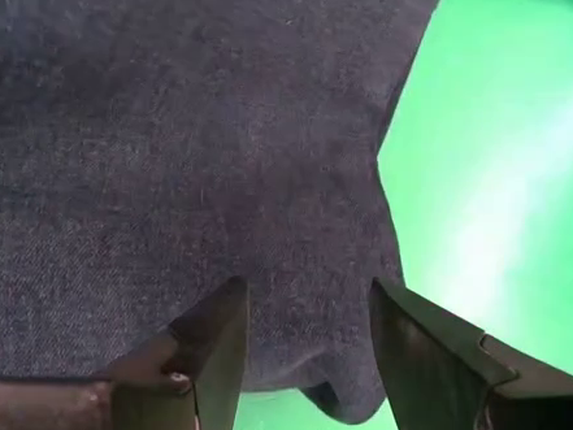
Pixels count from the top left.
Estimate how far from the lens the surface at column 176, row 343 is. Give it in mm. 67 mm.
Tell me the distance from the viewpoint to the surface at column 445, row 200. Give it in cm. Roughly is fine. 21 cm.
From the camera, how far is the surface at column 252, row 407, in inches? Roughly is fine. 7 in.
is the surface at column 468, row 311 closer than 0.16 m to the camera No.
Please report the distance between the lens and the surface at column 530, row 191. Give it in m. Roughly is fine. 0.23 m.
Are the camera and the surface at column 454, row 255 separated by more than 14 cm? Yes.
